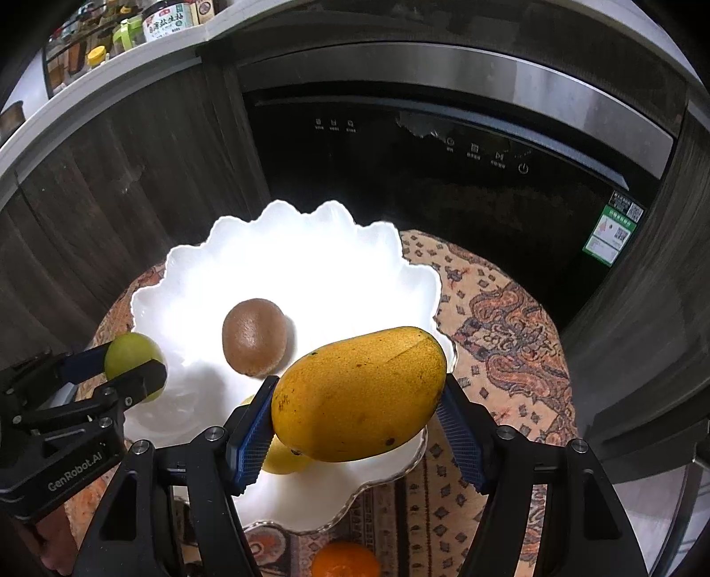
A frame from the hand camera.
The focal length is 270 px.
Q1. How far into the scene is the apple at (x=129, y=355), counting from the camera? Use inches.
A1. The depth is 4.7 inches.

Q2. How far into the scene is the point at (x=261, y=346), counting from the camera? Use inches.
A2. The depth is 7.7 inches.

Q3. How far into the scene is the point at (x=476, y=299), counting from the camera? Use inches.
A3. The depth is 10.1 inches.

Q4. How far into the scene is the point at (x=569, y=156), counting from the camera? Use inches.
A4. The depth is 6.8 inches.

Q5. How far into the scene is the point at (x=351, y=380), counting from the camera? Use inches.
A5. The depth is 3.6 inches.

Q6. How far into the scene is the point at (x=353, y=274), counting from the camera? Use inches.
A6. The depth is 9.6 inches.

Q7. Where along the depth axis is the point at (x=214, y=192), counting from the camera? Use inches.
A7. Roughly 17.9 inches.

